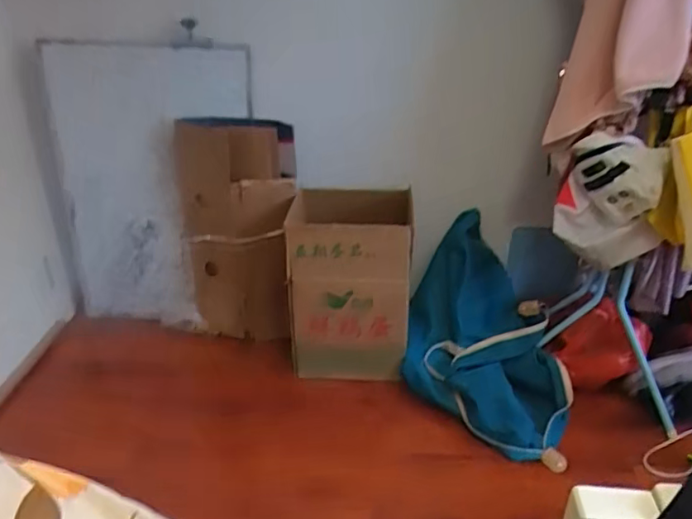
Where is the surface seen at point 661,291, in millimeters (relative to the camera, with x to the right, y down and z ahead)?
(844, 85, 1511)

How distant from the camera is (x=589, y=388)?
4.969ft

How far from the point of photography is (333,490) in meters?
1.358

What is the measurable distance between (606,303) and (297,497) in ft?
3.043

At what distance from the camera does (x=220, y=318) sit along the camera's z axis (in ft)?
5.875

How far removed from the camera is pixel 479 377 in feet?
4.777

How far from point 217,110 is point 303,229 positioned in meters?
1.020

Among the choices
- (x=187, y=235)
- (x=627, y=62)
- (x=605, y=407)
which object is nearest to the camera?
(x=627, y=62)

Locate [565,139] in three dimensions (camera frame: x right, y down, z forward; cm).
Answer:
(50.8, -27.9, 131.1)

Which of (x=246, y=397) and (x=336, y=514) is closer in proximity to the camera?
(x=336, y=514)

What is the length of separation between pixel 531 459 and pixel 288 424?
598 mm

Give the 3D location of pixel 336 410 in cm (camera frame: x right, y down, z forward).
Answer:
(-2.6, 40.0, 149.7)

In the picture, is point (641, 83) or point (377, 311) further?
point (377, 311)

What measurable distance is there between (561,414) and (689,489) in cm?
73.9

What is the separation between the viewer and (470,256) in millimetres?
1542

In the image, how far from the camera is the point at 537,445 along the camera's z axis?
4.418 feet

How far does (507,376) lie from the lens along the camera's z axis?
4.752 ft

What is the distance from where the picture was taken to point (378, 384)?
157.4 cm

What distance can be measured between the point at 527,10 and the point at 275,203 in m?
0.846

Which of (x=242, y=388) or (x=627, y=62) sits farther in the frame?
(x=242, y=388)

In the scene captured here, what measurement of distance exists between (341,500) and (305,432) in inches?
7.25

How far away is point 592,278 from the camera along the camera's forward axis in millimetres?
1468

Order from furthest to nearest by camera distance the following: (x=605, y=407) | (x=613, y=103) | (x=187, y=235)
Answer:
(x=187, y=235), (x=605, y=407), (x=613, y=103)
